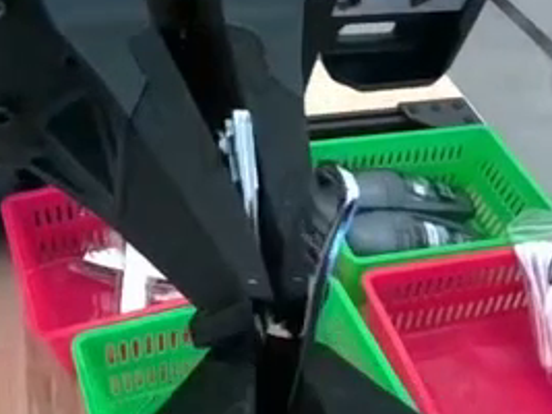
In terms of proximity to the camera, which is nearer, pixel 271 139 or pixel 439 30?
pixel 271 139

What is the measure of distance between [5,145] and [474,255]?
0.334m

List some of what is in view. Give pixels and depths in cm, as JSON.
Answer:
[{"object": "red bin", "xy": [484, 344], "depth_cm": 43.6}]

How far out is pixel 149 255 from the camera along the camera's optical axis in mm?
109

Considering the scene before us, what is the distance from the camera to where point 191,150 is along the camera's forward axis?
102 mm

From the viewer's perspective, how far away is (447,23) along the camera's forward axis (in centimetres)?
18.4

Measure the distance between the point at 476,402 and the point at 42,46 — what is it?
0.357m

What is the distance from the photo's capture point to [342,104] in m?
0.611

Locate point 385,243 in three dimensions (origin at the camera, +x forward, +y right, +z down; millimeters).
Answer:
(436, 68, 24)

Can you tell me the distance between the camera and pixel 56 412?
362 mm

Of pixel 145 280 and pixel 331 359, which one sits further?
pixel 145 280

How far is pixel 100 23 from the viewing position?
10.9cm

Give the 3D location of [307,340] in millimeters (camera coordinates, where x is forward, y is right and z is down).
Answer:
(96, 4, 19)

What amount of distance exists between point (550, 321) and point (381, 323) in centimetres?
10.3

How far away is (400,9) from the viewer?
0.552ft

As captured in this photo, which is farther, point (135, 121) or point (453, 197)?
point (453, 197)

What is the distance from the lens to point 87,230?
1.439 ft
